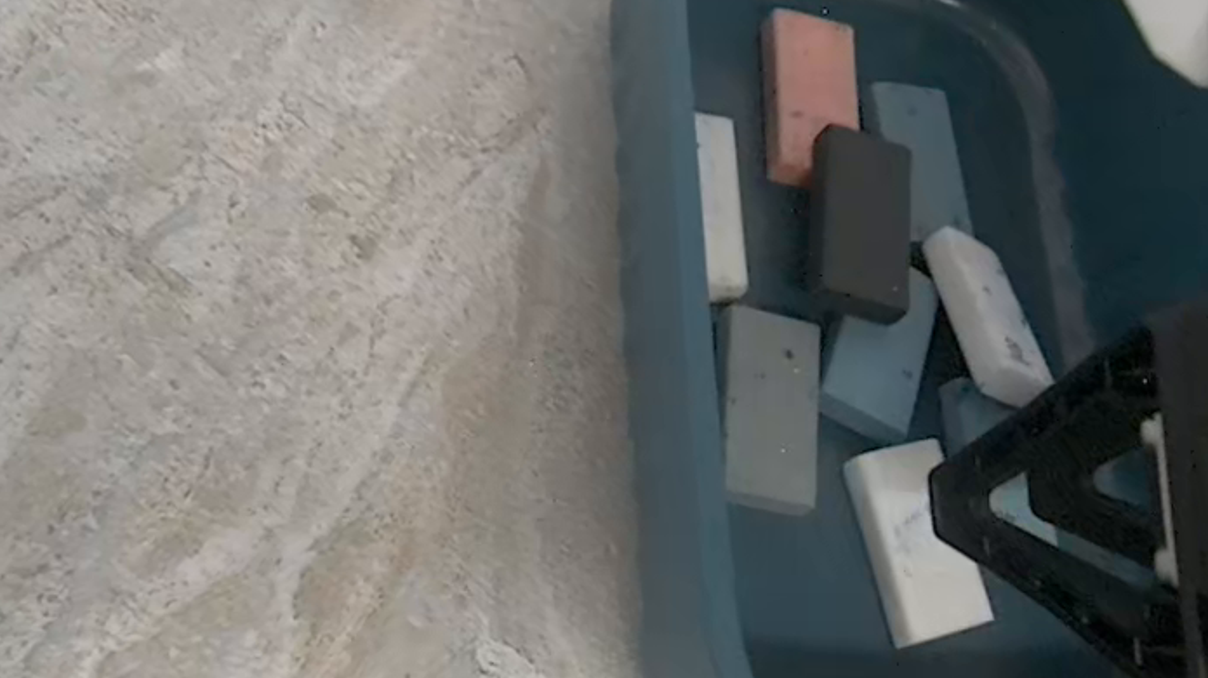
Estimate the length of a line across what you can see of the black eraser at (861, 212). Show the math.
Actual size ≈ 4.7 cm
Edge pixels: (858, 316), (864, 132)
Apparent size = √((864 − 858)² + (316 − 132)²) = 184 px
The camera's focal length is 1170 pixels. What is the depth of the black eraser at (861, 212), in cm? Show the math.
Distance = focal length × actual size / apparent size = 1170 × 4.7 / 184 = 29.9 cm
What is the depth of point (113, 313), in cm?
24.3
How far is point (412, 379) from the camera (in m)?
0.26
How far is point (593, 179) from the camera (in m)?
0.29
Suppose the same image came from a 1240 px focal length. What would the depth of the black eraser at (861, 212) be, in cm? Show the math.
Distance = focal length × actual size / apparent size = 1240 × 4.7 / 184 = 31.7 cm
